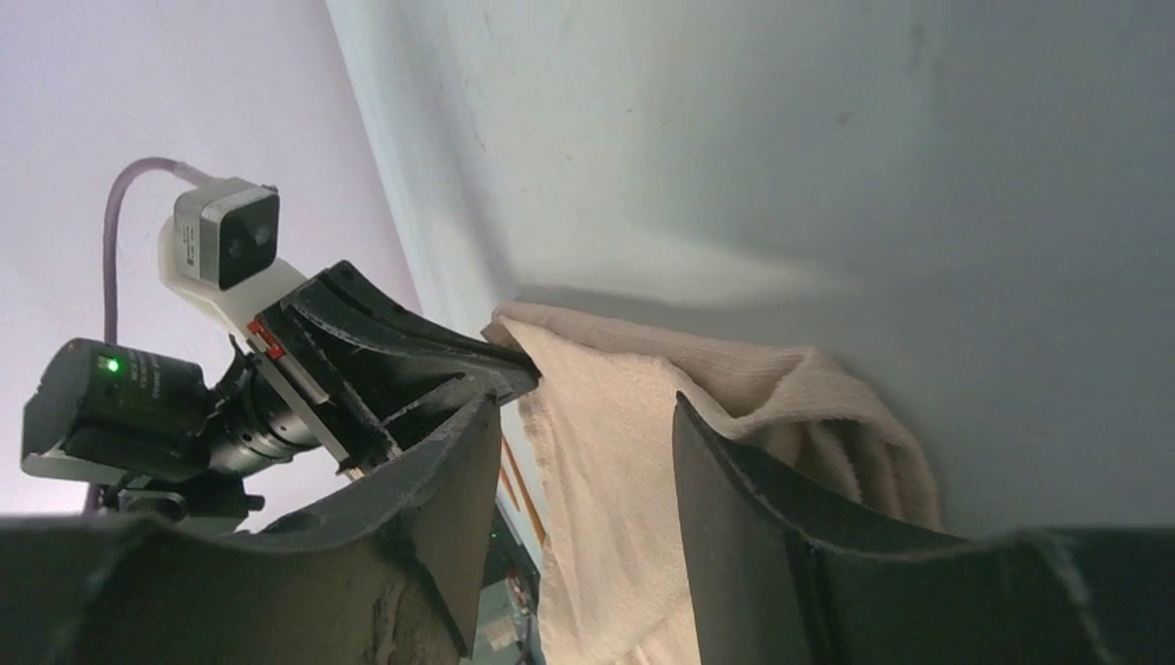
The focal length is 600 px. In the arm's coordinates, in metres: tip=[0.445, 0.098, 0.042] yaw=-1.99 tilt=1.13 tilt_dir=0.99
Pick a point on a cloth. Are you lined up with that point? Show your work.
Cloth: pixel (769, 394)
Going straight down, the gripper lands at: (656, 375)
Offset right in the picture ≈ 0.034 m
Offset up in the picture ≈ 0.025 m (measured in the arm's xy plane; from this camera angle, the point appears below the landing spot)
Picture right, in the arm's axes = (cos(yaw), sin(yaw)) = (cos(-1.99), sin(-1.99)) = (-0.407, -0.913)
Picture up, in the arm's axes = (-sin(yaw), cos(yaw)) = (0.913, -0.407)
Move = offset right × picture right + offset up × picture up = 0.034 × (-0.407, -0.913) + 0.025 × (0.913, -0.407) = (0.009, -0.041) m
Target = tip + move = (0.445, 0.098) + (0.009, -0.041) = (0.454, 0.057) m
Length of the move = √(0.009² + (-0.041)²) = 0.042 m
Lined up (within 0.02 m)? 0.042 ≥ 0.02, so no
